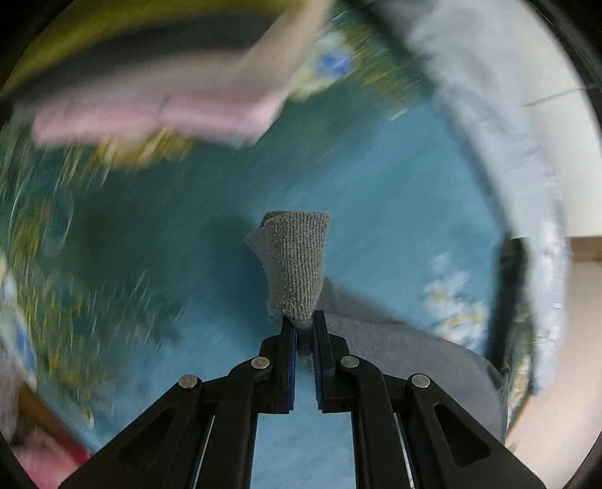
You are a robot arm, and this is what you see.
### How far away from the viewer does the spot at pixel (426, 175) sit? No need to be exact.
about 28 cm

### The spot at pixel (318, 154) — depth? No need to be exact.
about 24 cm

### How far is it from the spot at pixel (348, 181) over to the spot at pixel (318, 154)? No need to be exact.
about 5 cm

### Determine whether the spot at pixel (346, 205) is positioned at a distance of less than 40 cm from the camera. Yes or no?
yes

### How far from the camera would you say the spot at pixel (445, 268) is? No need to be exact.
about 28 cm

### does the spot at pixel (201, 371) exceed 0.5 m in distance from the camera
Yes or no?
no

